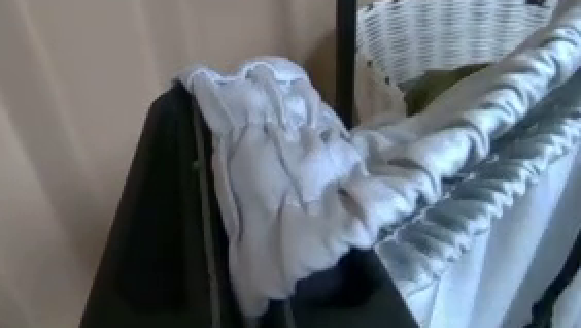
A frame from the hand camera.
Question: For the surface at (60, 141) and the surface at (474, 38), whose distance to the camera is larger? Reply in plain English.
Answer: I think the surface at (474, 38).

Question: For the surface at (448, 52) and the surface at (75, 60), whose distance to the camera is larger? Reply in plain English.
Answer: I think the surface at (448, 52).

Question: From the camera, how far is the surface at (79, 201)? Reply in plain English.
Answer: Somewhere near 771 millimetres.

